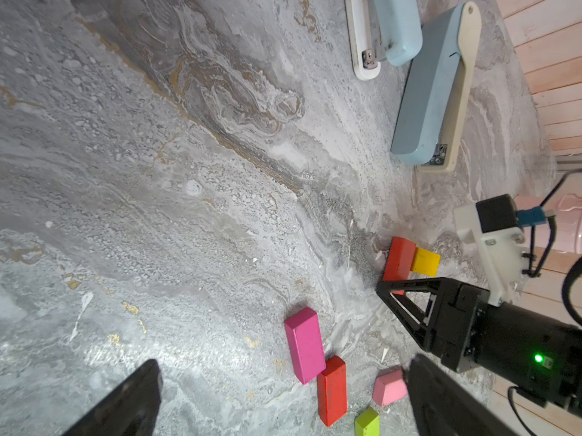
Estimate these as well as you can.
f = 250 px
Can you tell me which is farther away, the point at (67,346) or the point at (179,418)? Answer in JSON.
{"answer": "point at (179,418)"}
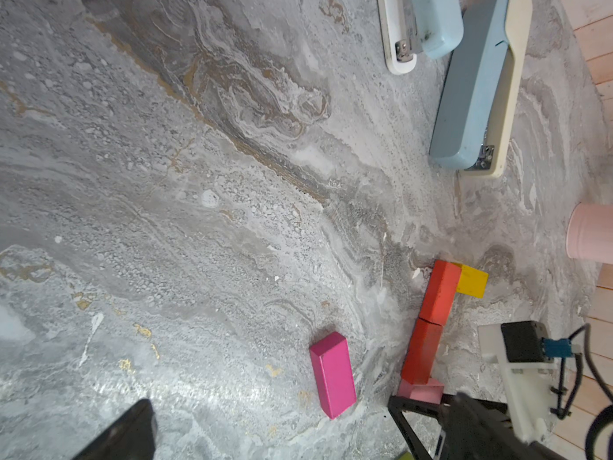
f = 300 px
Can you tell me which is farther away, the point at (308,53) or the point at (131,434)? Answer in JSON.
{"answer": "point at (308,53)"}
